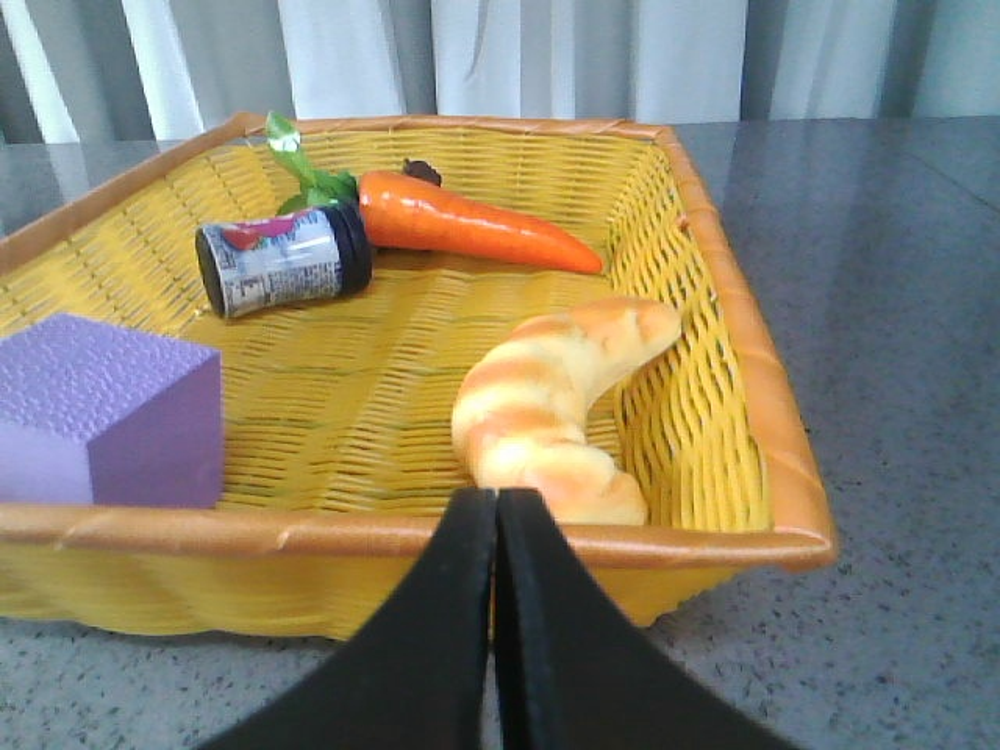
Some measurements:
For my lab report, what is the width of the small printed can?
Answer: 4.3 cm
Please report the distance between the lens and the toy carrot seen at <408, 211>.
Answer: 41.2 cm
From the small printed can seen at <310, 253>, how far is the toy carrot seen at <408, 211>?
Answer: 6.1 cm
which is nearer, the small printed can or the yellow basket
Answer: the yellow basket
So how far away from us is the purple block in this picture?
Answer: 22.6 cm
